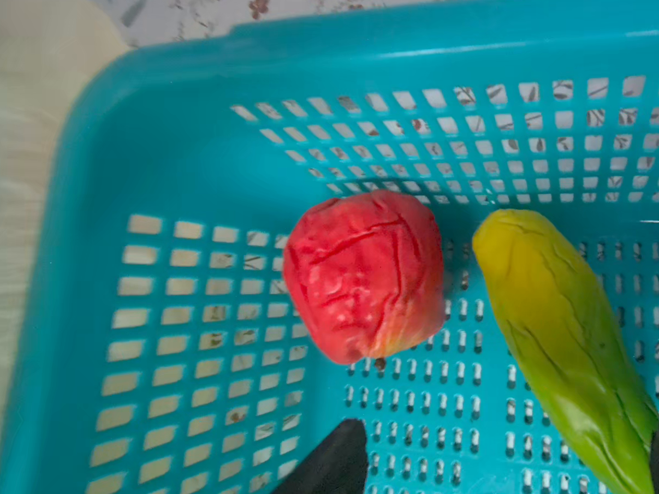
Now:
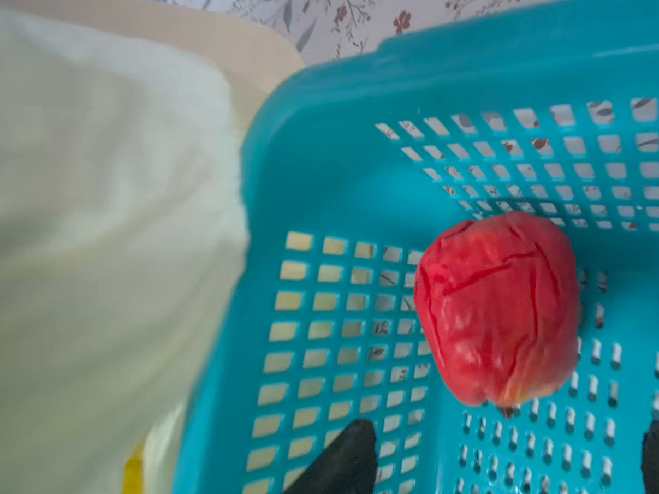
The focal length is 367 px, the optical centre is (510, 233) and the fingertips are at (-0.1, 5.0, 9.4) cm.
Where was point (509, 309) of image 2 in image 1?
[375, 270]
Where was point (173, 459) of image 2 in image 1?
out of view
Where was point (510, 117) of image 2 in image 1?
[377, 101]
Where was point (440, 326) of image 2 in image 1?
[310, 294]
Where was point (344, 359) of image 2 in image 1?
[207, 344]
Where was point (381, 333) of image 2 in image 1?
[249, 317]
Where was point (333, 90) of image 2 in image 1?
[177, 70]
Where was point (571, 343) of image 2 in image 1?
[436, 300]
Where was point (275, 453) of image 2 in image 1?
[127, 446]
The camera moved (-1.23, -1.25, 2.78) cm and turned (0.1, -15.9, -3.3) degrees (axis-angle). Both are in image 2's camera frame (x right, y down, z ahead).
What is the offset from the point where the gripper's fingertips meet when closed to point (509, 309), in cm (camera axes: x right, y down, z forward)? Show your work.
Same point in image 1: (375, 270)
Lens distortion: small
With the camera's turn undone = (375, 270) rotated by (-0.1, 15.9, 3.3) degrees = (481, 264)
Shift in y = 264 - 309 = -45 px
Pixels from centre = 264 - 233 = 31 px
Depth = (focal length * move down - pixels from centre * move ahead) / shift = (367 * (-1.25) - 31 * 2.78) / (-45) = (-458.75 - 86.18) / (-45) = -544.93 / (-45) = 12.1 cm
Right of the camera ≈ 0.0 cm
Down from the camera ≈ 2.3 cm
Offset = (right, down, depth) - fingertips = (0.0, 2.3, 12.1) - (-0.1, 5.0, 9.4) = (0.1, -2.7, 2.7) cm
Would closing now pinch that exact spot? no
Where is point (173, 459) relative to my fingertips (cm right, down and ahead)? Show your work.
Same point in image 1: out of view, so can't triangulate
Depth by eye ≈ 12.4 cm
Right of the camera ≈ -11.4 cm
Down from the camera ≈ 7.2 cm
Offset = (right, down, depth) - fingertips = (-11.4, 7.2, 12.4) - (-0.1, 5.0, 9.4) = (-11.3, 2.2, 3.0) cm
Would closing now pinch that exact spot? no
